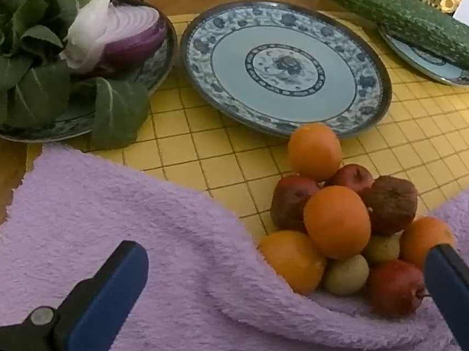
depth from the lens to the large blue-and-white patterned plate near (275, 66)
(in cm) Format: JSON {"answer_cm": 27.6}
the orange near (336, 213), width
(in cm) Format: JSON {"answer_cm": 2.8}
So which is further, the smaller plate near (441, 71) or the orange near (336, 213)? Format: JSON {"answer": "smaller plate"}
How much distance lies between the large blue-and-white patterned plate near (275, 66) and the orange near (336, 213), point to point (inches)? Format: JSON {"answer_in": 6.6}
